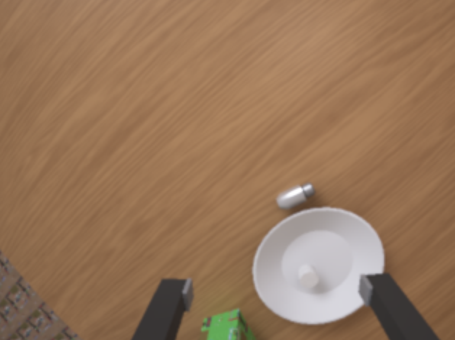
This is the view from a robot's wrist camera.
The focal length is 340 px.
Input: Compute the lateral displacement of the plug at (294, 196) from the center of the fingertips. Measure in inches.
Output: right 1.4in
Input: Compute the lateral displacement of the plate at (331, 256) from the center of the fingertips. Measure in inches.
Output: right 3.5in
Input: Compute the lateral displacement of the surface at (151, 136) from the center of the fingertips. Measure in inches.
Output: left 5.4in
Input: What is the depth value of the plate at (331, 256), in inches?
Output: 16.7in
